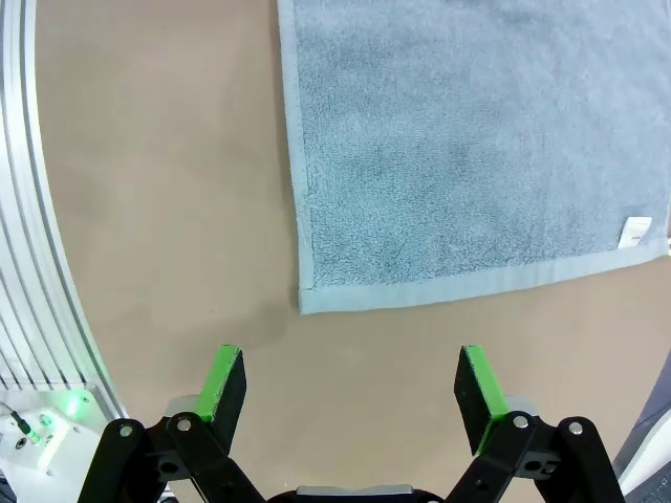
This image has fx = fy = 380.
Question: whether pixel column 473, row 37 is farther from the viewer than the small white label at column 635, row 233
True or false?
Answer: False.

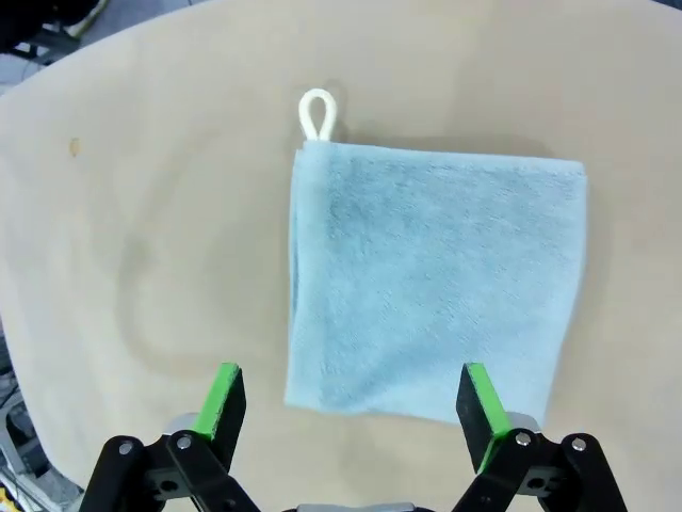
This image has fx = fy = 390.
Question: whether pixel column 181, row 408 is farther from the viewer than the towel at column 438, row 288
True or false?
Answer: True.

